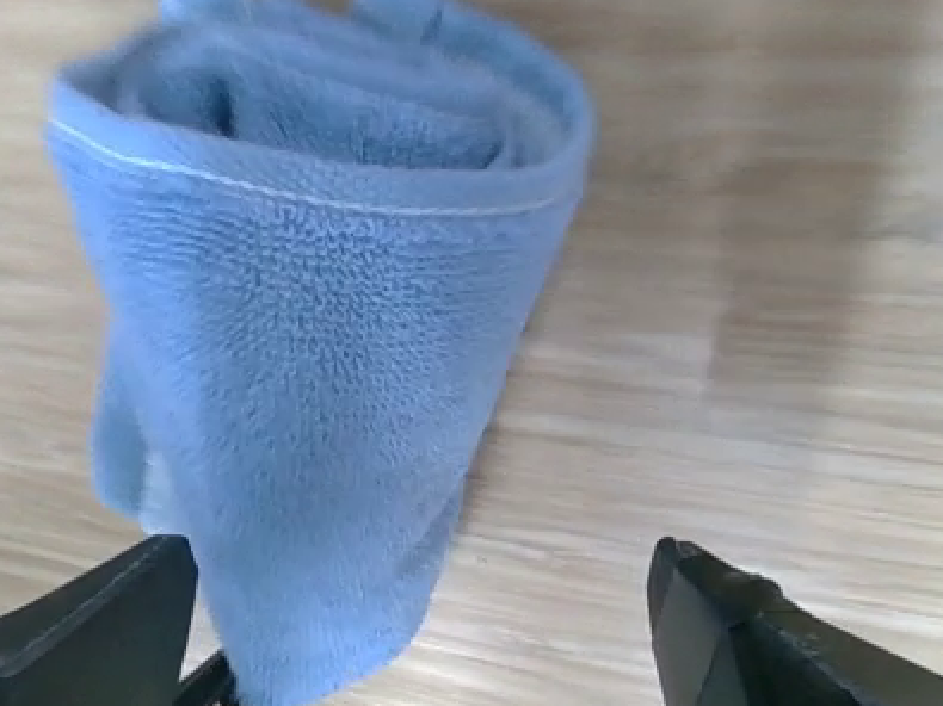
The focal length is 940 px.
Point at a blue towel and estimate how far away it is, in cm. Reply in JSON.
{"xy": [325, 201], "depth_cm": 11.9}
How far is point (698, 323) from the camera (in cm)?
16.7
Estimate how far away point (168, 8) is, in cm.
16.4
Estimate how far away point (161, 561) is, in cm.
12.9
